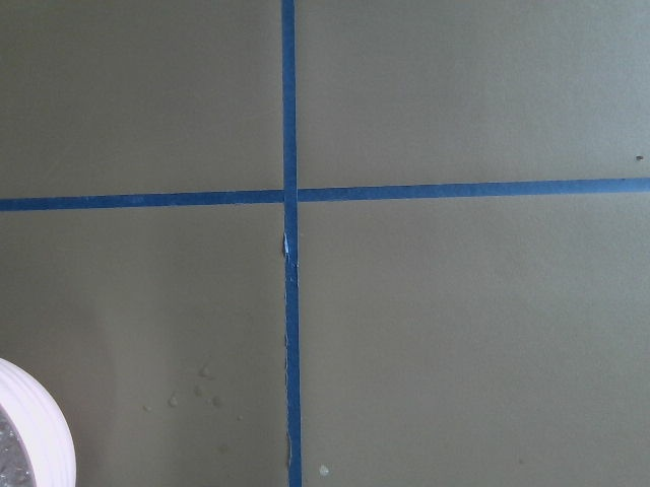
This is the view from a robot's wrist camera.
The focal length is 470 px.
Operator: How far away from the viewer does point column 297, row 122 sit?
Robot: ~36.4 cm
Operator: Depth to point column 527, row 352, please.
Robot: ~34.8 cm
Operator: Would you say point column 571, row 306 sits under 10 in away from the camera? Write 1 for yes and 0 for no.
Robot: 0
